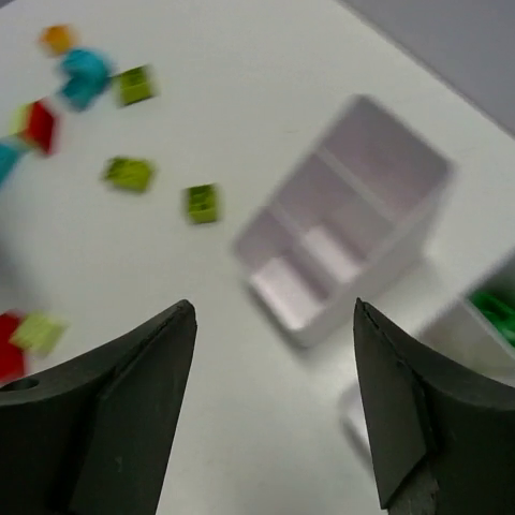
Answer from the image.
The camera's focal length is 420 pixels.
Question: To stop the small lime brick at pixel [40, 332] from being pushed sideways into the green lego at pixel [202, 197], which side of the small lime brick at pixel [40, 332] should a stopper go on, right or left, as the camera sees it?
Answer: right

Question: Suppose the green lego at pixel [202, 197] gets packed so it sits right over the small lime brick at pixel [40, 332]. In the photo, does the green lego at pixel [202, 197] move left or right?
Answer: left

